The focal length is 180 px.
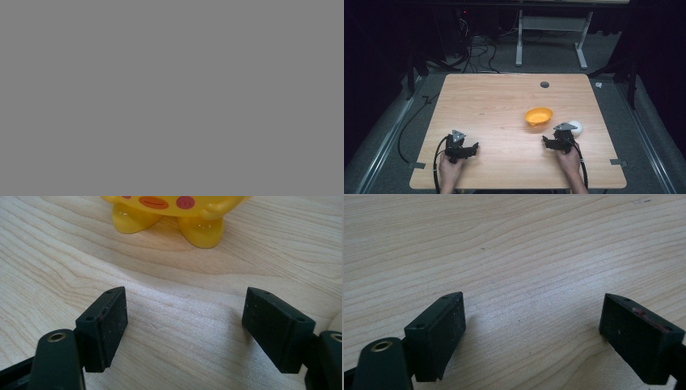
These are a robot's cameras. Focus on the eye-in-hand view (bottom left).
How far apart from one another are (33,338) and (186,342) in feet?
0.29

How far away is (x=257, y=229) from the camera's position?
0.14 meters

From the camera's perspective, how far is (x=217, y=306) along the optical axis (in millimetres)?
109

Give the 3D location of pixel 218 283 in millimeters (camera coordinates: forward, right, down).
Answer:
(117, 32, -6)

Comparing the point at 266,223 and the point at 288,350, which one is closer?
the point at 288,350

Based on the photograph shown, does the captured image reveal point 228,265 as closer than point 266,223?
Yes

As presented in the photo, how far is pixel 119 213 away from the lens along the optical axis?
0.13 m

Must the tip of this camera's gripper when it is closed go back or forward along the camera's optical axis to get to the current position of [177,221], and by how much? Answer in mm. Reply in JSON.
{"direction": "forward", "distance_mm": 28}

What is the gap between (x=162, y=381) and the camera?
0.295ft

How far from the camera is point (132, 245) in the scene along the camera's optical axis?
13.3cm

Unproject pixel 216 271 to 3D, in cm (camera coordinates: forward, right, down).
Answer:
(12.1, 3.2, -1.5)

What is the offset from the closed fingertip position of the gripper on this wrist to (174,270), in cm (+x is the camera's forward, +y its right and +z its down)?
(1.0, -0.6, -2.2)

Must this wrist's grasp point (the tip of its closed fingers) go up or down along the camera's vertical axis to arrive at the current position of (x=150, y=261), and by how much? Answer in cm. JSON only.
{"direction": "up", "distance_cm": 2.9}

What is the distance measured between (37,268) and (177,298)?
0.10 meters

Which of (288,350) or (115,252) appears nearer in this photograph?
(288,350)

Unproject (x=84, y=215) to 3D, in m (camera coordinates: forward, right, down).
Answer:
(0.149, -0.074, -0.066)

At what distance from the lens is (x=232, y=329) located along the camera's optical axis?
4.03 inches

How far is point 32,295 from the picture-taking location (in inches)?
4.45

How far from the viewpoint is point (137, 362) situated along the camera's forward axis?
9.4cm

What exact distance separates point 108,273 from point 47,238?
64mm

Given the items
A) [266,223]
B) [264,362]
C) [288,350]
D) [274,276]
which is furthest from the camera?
[266,223]

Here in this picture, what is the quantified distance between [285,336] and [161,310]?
6.5cm

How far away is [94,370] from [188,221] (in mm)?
109

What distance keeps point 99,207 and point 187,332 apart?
132 mm

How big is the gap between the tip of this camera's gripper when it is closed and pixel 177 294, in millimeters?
7

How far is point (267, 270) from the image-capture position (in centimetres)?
12.2

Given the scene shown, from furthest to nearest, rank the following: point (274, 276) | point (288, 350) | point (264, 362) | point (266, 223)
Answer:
point (266, 223) > point (274, 276) > point (264, 362) > point (288, 350)
